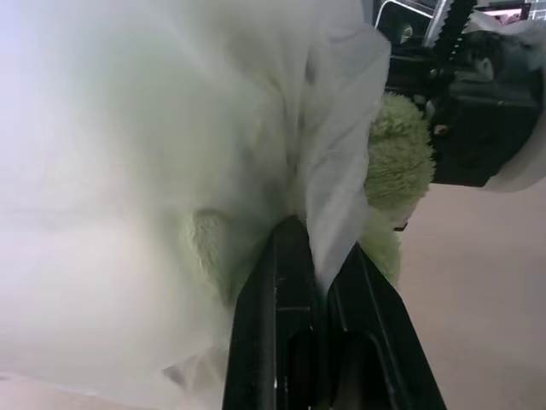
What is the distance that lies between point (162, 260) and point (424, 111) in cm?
8.3

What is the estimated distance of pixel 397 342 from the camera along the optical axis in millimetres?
57

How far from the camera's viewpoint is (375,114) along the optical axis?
3.31 inches

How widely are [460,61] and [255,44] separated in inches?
2.51

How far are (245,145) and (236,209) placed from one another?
1.6 cm

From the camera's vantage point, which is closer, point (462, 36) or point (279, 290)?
point (279, 290)

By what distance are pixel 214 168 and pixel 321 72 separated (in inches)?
1.47

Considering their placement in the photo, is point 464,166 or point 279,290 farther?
point 464,166

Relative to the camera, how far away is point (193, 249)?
0.080m

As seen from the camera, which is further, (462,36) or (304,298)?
(462,36)

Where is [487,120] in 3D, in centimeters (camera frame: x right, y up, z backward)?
(6.3, 2.5, -9.8)

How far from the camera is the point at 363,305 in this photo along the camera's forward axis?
61mm

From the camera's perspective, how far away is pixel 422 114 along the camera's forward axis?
0.317 feet

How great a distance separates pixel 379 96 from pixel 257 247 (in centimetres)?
5.0

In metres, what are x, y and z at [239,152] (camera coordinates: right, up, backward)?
(-0.008, 0.013, -0.083)

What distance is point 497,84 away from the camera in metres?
0.099

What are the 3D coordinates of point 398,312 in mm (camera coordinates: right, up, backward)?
(23, -20, -61)

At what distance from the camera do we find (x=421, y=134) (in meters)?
0.099

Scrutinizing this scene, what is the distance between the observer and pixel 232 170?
83mm

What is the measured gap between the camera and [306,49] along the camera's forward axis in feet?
0.284
